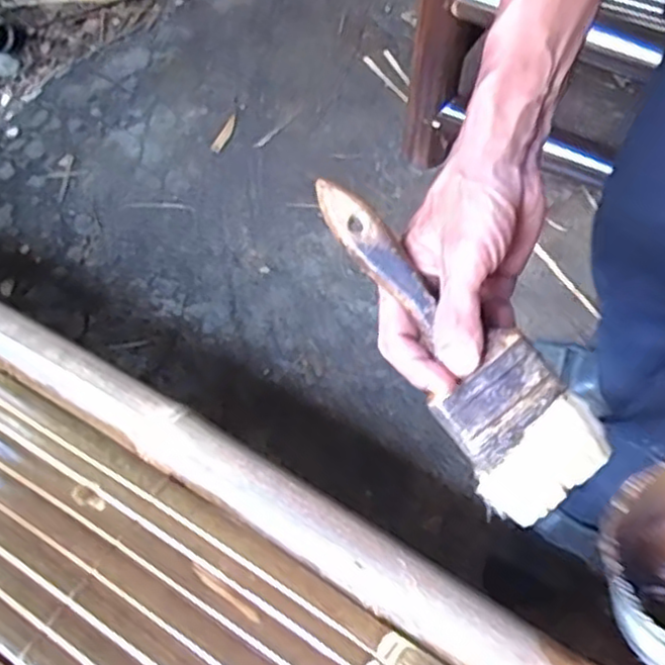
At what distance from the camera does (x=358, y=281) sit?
3.785 ft

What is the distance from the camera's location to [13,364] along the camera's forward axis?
2.243ft

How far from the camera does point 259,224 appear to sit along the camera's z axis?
1.225 m

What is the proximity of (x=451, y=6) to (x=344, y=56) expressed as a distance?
477 mm

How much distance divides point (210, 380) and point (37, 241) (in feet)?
1.380

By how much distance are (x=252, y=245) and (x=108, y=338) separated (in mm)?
278

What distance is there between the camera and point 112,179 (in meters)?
1.283

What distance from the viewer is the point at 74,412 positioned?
656 mm

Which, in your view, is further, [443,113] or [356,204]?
[443,113]

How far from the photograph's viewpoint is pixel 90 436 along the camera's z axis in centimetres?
64.3

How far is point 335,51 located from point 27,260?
729 millimetres

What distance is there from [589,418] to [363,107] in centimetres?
113.4

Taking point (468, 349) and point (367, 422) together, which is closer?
point (468, 349)

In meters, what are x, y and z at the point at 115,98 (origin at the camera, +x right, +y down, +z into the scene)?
(-0.421, -0.454, 1.400)

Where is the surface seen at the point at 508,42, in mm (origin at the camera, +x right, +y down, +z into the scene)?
(90, -148, 371)

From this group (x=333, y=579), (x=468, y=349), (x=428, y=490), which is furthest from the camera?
(x=428, y=490)

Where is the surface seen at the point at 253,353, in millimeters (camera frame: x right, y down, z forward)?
(-118, 31, 1074)

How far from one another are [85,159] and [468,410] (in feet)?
3.724

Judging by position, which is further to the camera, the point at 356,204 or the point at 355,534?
the point at 355,534

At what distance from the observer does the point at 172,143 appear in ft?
4.402

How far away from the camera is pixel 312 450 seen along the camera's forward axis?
1.029m

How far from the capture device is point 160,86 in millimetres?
1412

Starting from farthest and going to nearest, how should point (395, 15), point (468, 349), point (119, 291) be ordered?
point (395, 15) > point (119, 291) > point (468, 349)
